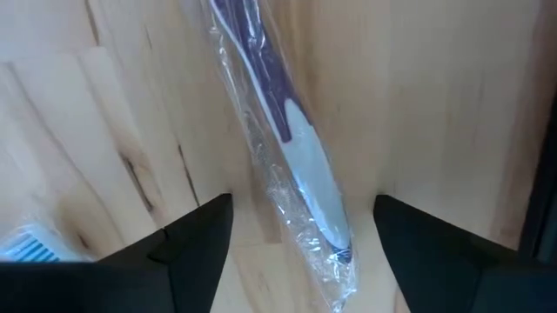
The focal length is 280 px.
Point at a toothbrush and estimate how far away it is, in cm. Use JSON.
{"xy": [270, 69], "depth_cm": 7.7}
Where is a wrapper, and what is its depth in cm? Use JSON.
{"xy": [235, 23], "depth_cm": 7.3}
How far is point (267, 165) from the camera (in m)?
0.090
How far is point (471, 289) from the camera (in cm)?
6.0
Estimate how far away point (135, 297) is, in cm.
4.7
